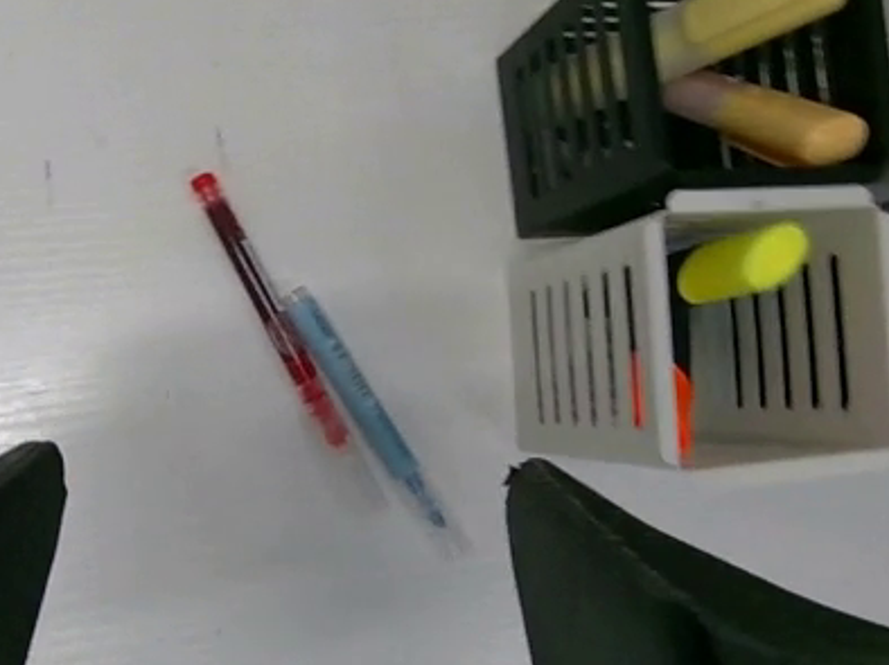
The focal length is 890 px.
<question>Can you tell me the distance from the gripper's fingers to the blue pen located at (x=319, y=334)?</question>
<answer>18.3 centimeters away.</answer>
